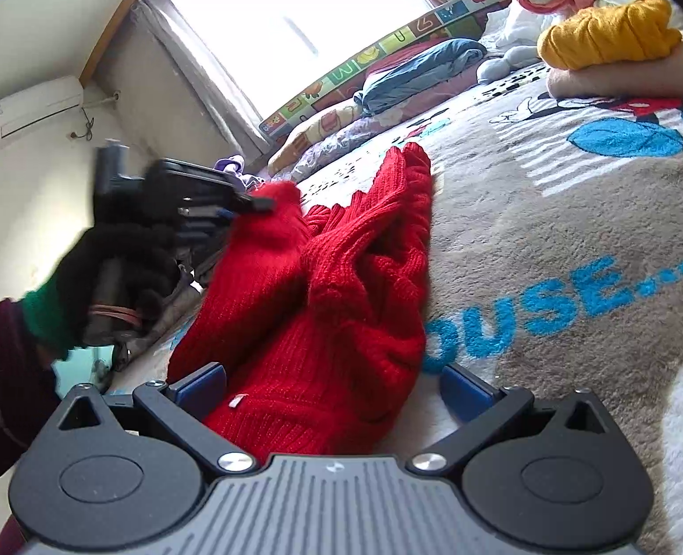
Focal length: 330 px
Q: Estimate how far from the lens the spot at pixel (567,243) is. I need it in inches. Digits only.
A: 5.6
Q: How far off is the spot at pixel (321,64) from whoever took this picture? I need it in inches. Digits only.
A: 64.6
Q: Depth check: which is nearer the camera, the spot at pixel (446,232) or the spot at pixel (432,175)?
A: spot at pixel (446,232)
